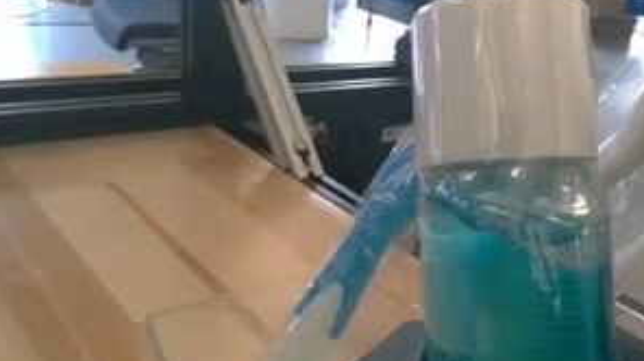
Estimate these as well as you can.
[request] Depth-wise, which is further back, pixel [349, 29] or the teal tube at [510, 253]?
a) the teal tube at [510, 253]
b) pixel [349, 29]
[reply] b
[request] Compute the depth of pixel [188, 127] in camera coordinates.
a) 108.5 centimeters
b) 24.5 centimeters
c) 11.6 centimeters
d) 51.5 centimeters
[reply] d
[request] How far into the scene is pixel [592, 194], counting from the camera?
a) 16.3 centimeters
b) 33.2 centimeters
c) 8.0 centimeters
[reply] c
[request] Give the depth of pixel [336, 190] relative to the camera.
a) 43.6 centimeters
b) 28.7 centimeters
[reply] a
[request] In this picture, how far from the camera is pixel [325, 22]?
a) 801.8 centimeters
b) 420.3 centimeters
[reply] b
